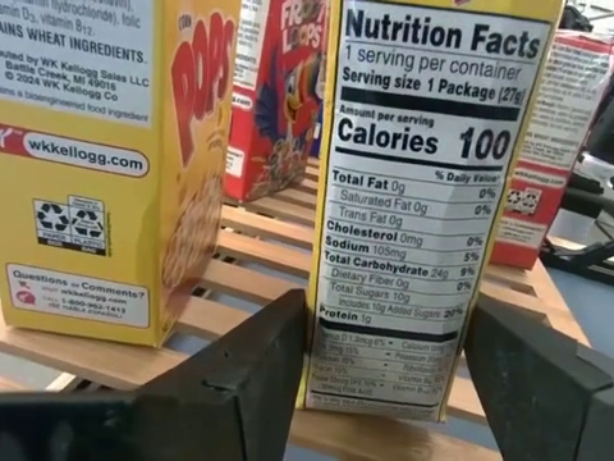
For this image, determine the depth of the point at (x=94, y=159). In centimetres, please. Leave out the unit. 10.1
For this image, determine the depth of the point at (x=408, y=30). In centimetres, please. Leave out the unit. 6.9
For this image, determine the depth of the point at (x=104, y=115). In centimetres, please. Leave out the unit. 9.6
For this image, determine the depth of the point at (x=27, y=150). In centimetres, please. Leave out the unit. 10.1
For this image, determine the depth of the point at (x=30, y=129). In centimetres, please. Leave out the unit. 9.8
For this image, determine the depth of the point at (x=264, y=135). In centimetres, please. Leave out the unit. 22.4
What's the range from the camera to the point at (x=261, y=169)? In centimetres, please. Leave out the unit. 23.5
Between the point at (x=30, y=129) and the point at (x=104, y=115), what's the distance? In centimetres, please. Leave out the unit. 1.7
